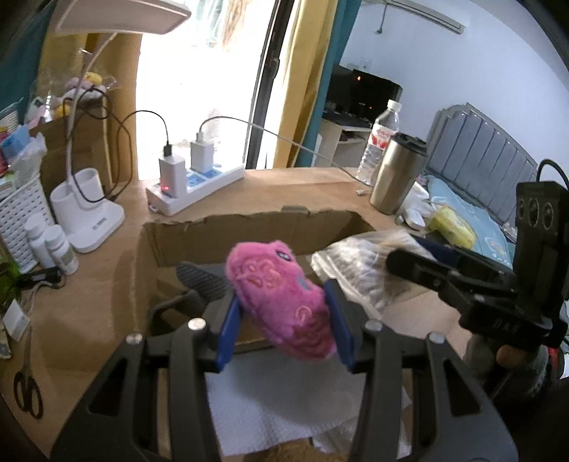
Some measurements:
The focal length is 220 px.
Q1. Find the open cardboard box and give the pixel.
A1. column 249, row 227

Q2. Which object lies further away from the lens, the point at column 151, row 195 or the point at column 167, row 316? Reply in plain English.
A2. The point at column 151, row 195, by depth.

Q3. Which is at less depth: the point at column 261, row 377 or the point at column 99, row 247? Reply in plain English.
A3. The point at column 261, row 377 is closer.

Q4. Give a pixel on the white power strip, and its distance along the optical axis in centimeters.
A4. column 196, row 188, 32.2 cm

Q5. At which pixel can you see the pink plush toy, and how far away, in centimeters?
A5. column 281, row 302, 9.6 cm

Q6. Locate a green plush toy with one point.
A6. I can't spot any green plush toy.

